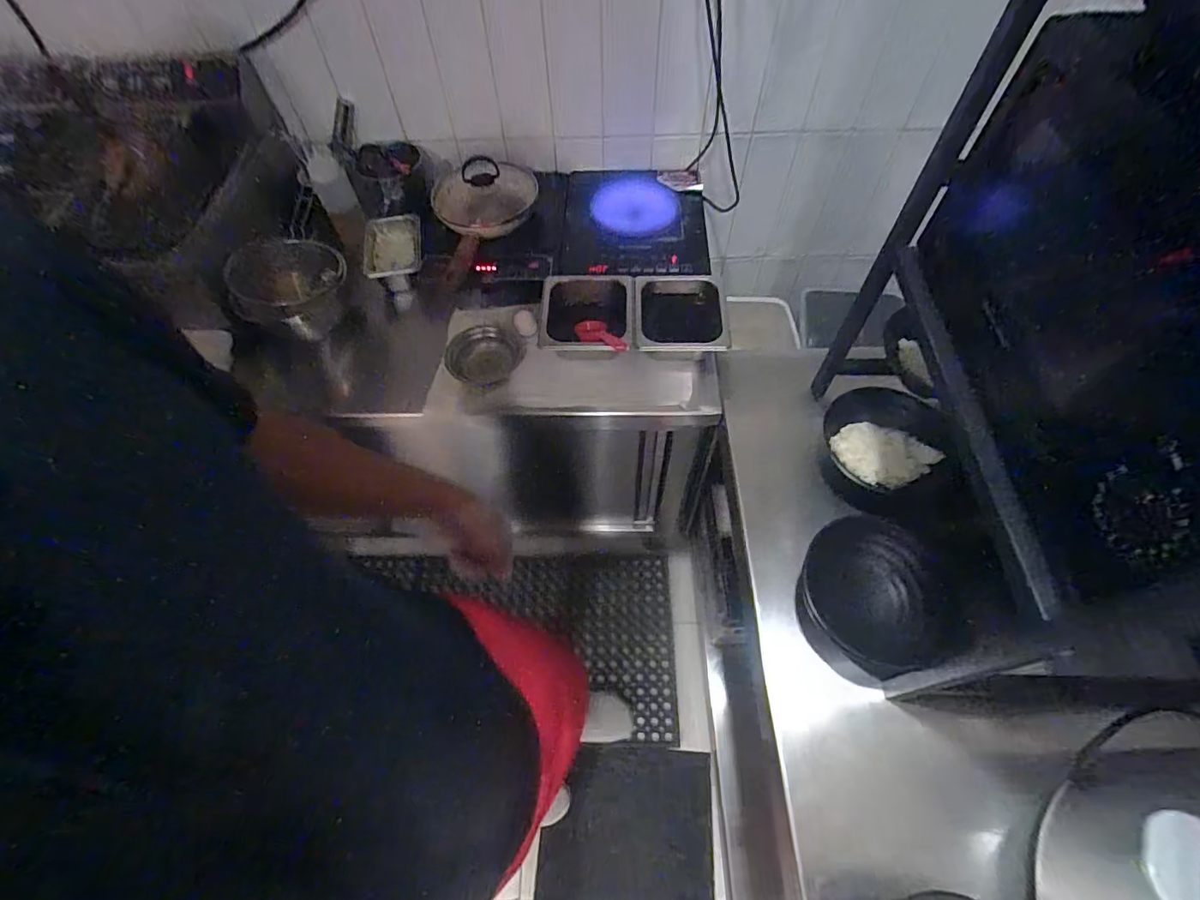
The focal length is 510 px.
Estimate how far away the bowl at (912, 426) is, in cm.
77.6
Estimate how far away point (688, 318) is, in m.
0.881
